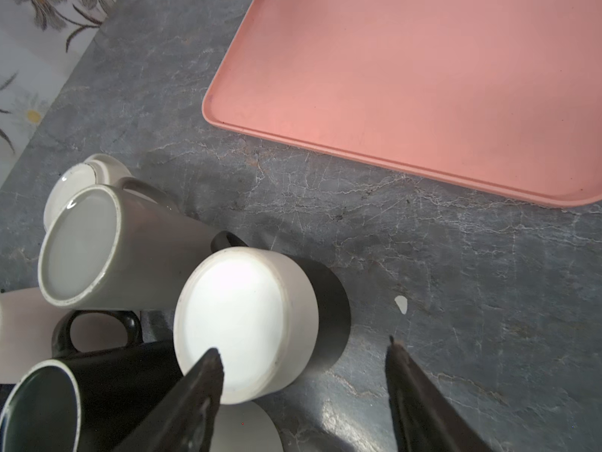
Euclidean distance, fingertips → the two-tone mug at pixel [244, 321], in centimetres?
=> My estimate: 4.0 cm.
